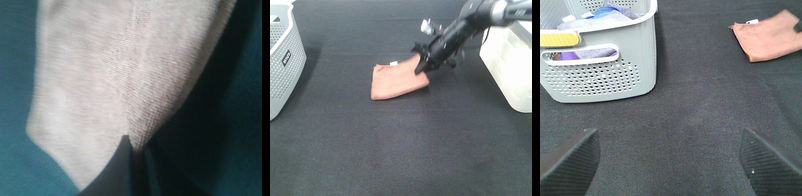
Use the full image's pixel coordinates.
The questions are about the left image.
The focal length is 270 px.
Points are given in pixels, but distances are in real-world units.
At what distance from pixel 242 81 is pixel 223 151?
3.6cm

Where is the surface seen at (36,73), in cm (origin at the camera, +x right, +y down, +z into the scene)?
(-7.3, -1.9, 21.0)

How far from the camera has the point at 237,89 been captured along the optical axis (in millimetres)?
128

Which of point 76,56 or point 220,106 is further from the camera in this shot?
point 76,56

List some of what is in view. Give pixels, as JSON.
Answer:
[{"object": "cloth", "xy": [117, 73]}]

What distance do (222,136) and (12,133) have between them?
0.180 metres

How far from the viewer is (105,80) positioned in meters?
0.171

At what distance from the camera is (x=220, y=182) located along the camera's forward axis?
0.137 m

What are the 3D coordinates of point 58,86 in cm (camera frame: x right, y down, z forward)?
(-5.2, -0.8, 19.5)

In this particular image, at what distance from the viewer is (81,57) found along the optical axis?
0.591 ft

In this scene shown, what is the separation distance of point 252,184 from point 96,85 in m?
0.106

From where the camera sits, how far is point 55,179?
0.209 m

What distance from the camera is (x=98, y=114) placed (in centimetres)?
17.6

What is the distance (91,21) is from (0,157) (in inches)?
6.27

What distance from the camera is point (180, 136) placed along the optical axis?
0.482ft

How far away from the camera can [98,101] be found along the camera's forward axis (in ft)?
0.576

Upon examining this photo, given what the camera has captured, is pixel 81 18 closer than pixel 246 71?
No

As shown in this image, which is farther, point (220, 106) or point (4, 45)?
point (4, 45)
